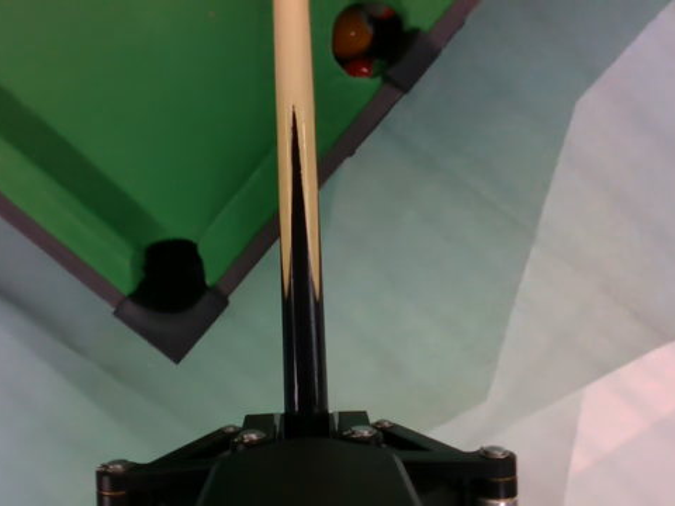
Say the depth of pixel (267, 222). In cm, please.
29.5 cm

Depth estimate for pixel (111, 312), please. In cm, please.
36.9 cm

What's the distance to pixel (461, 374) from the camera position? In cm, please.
38.6 cm

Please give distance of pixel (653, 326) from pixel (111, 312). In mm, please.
322 mm

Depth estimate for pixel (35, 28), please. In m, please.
0.295 m

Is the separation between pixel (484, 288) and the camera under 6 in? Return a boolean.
false

